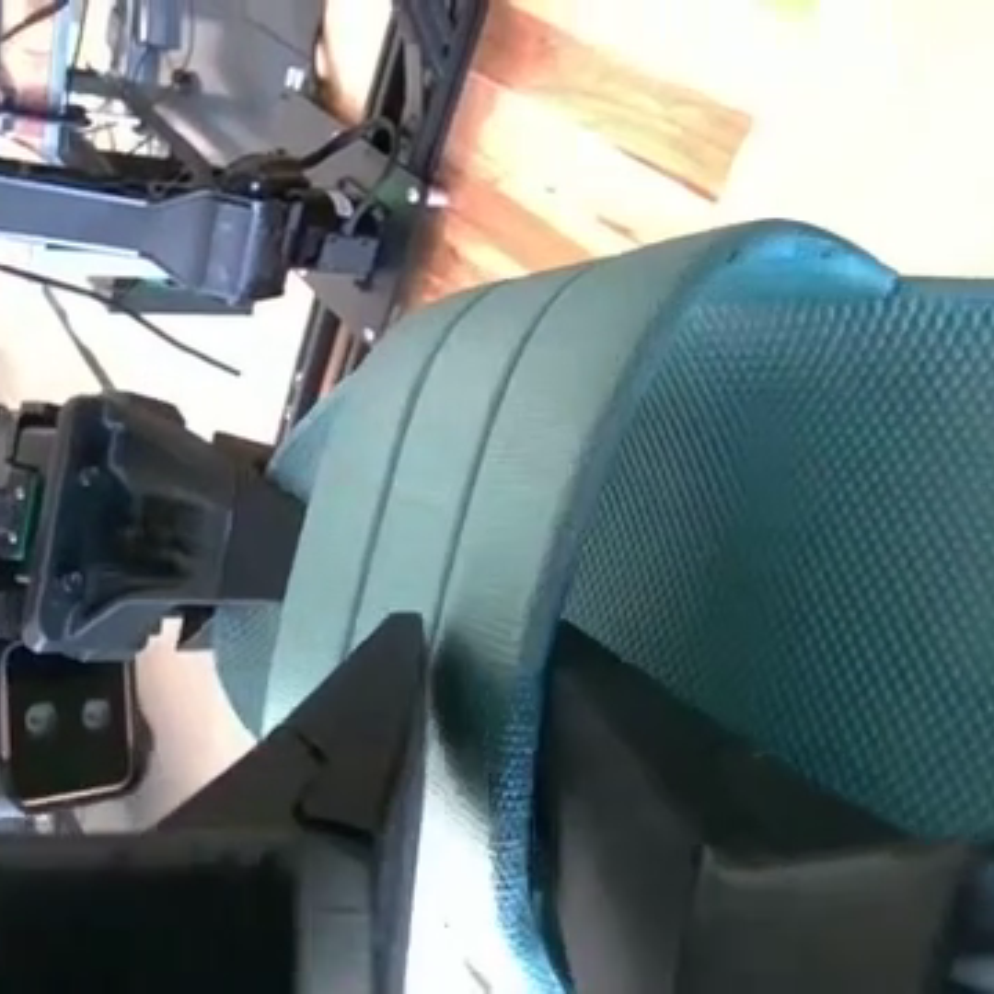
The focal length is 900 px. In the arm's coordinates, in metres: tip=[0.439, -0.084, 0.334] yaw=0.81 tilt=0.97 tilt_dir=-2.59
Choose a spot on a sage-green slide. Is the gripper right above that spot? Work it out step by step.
Sage-green slide: pixel (887, 495)
Spot straight below the gripper: (634, 627)
Gap right in the picture ≈ 0.027 m
Gap up in the picture ≈ 0.020 m
Picture right, in the arm's axes = (cos(yaw), sin(yaw)) = (cos(0.81), sin(0.81)) = (0.689, 0.724)
Picture up, in the arm's axes = (-sin(yaw), cos(yaw)) = (-0.724, 0.689)
Move = gap right * picture right + gap up * picture up = 0.027 * (0.689, 0.724) + 0.020 * (-0.724, 0.689) = (0.004, 0.033) m
Goal = tip + move = (0.439, -0.084) + (0.004, 0.033) = (0.443, -0.051) m
Length of the move = sqrt(0.004^2 + 0.033^2) = 0.033 m
Lined up (within 0.02 m)? 0.033 >= 0.02, so no
